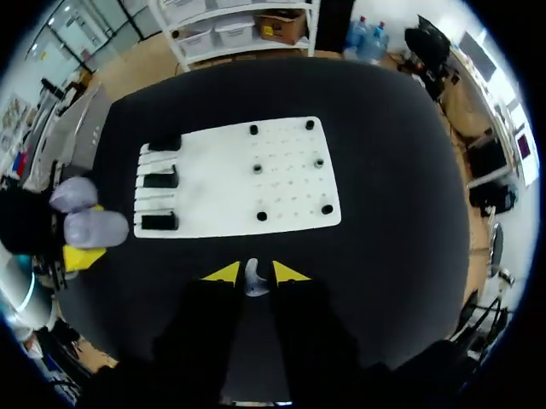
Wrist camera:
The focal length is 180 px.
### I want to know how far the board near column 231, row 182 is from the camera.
Roughly 23 cm from the viewpoint.

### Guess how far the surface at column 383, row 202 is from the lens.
22 cm or so.

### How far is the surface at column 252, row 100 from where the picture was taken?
Its depth is about 26 cm.

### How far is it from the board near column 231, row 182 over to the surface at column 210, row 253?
roughly 10 cm

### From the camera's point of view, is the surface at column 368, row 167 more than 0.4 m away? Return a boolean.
false

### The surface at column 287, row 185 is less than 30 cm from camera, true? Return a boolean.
true

